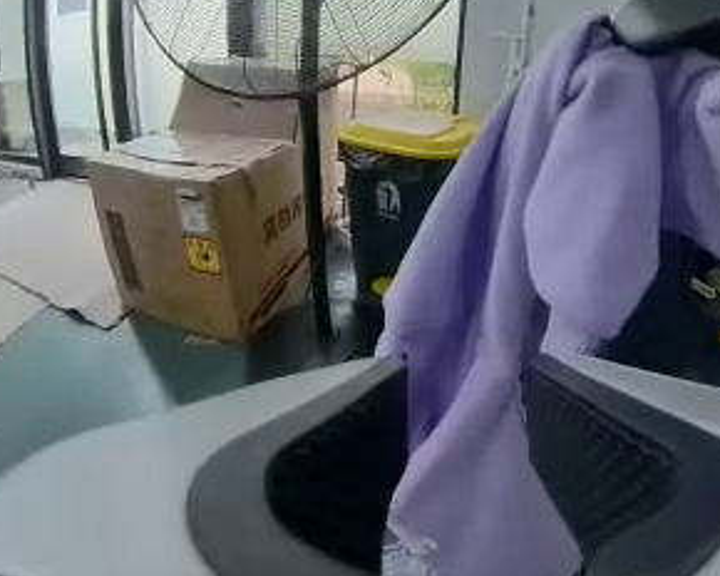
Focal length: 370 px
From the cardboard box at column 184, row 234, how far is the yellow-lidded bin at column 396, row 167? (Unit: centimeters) 52.9
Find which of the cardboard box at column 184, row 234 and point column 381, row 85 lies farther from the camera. point column 381, row 85
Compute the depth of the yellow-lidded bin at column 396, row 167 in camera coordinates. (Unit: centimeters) 85.8
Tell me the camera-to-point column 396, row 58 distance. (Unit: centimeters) 129.3
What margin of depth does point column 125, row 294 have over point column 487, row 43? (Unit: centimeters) 21.2
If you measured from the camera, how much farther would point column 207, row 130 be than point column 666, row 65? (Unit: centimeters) 103.9
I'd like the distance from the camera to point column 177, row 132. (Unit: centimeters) 113.9
